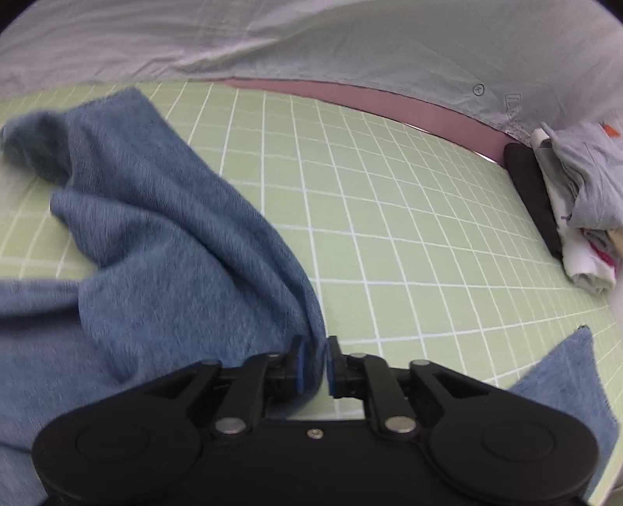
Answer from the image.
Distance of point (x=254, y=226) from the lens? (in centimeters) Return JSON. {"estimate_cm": 19.0}
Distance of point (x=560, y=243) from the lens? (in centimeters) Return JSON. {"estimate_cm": 37.5}
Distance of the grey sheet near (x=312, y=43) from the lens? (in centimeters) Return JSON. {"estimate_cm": 33.0}
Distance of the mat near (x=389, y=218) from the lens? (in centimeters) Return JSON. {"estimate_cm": 29.2}
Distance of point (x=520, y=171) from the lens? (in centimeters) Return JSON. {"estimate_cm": 45.7}
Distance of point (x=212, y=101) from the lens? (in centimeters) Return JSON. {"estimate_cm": 32.0}
